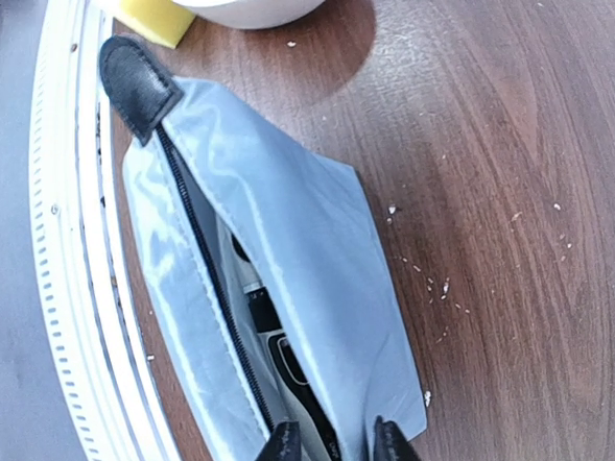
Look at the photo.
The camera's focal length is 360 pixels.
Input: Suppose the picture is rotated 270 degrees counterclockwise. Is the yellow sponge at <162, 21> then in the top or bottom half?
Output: top
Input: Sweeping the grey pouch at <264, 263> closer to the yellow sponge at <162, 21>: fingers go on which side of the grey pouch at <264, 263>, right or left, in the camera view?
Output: right
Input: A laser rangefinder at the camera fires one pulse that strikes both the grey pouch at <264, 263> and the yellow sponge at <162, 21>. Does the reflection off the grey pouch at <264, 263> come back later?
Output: no
